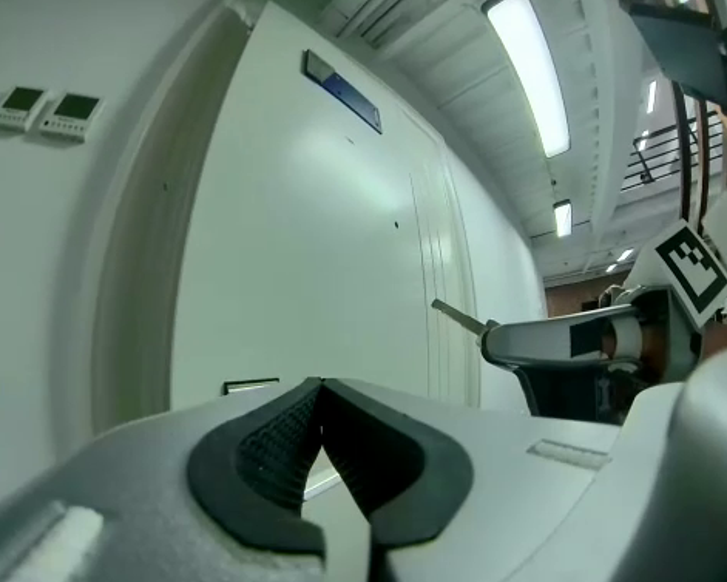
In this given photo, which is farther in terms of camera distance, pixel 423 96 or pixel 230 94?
pixel 423 96

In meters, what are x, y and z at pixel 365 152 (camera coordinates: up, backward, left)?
(0.316, -0.480, -0.013)

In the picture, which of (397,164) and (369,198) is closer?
(369,198)

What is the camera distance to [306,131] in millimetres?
341

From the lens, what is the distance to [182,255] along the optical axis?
18.6 cm

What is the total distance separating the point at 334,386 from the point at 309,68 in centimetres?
58.2

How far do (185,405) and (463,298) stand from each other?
866 millimetres

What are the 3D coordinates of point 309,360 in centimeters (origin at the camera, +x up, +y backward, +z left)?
(-9.4, -30.1, 7.0)

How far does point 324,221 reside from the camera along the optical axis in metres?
0.352

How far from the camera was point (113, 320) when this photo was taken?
170 millimetres

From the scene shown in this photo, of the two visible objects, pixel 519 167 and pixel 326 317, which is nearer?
pixel 326 317

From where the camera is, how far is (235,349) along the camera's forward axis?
0.224 m

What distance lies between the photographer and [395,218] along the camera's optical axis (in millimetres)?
539

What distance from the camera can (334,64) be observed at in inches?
17.55

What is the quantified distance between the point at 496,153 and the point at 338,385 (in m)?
2.389

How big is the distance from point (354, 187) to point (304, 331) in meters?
0.291

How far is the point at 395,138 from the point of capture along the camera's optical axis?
63.0 cm
